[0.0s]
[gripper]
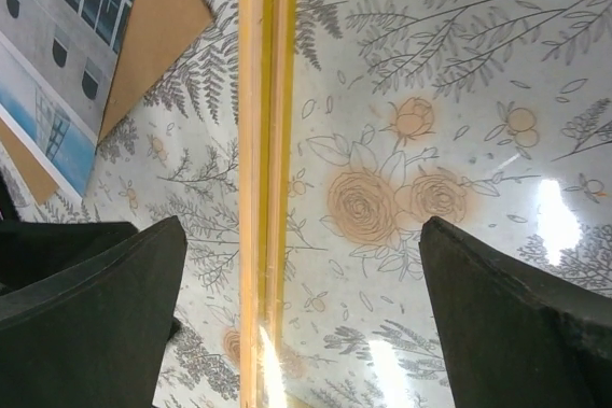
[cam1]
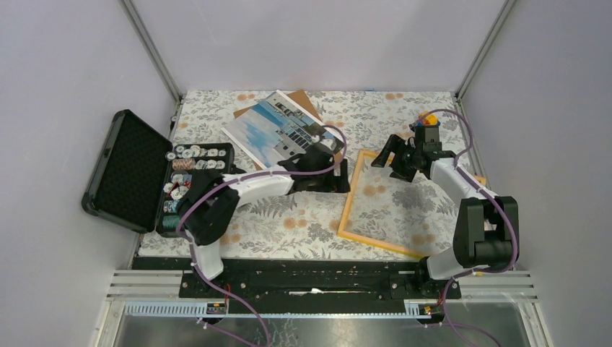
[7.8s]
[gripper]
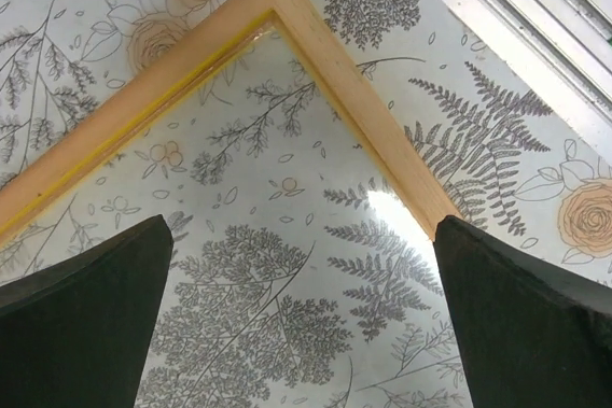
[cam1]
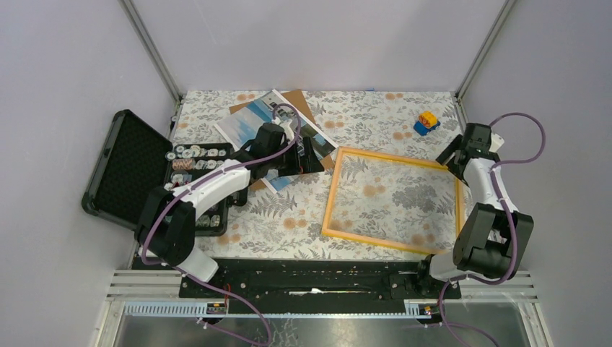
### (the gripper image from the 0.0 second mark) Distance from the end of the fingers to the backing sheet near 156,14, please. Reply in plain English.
Around 18.1 centimetres to the backing sheet near 156,14.

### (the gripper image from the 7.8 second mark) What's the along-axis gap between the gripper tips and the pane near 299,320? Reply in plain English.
Around 2.1 centimetres to go.

